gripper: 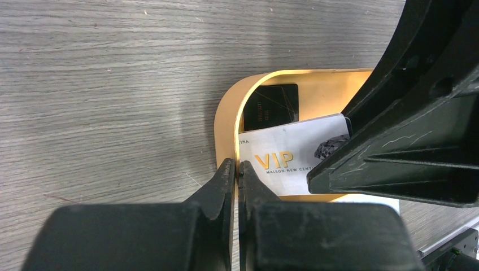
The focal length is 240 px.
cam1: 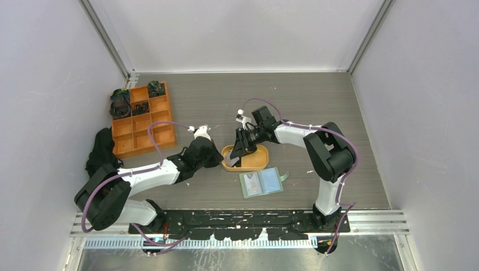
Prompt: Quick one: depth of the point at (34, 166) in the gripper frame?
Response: The camera's distance to the point at (34, 166) in the gripper frame comes out to 5.3in.

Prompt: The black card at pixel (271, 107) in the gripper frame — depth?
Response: Looking through the camera, the black card at pixel (271, 107) in the gripper frame is about 7.4in away.

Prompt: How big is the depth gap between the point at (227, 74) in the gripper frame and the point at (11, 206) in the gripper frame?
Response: Along the optical axis, the point at (227, 74) in the gripper frame is offset behind the point at (11, 206) in the gripper frame by 1.9in.

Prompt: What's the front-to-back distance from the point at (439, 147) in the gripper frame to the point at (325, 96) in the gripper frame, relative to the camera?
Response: Relative to the point at (439, 147) in the gripper frame, the point at (325, 96) in the gripper frame is further back by 3.6in.

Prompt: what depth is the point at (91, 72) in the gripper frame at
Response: The point at (91, 72) in the gripper frame sits 5.6in from the camera.

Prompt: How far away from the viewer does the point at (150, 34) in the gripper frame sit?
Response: From the lens, the point at (150, 34) in the gripper frame is about 6.1in away.

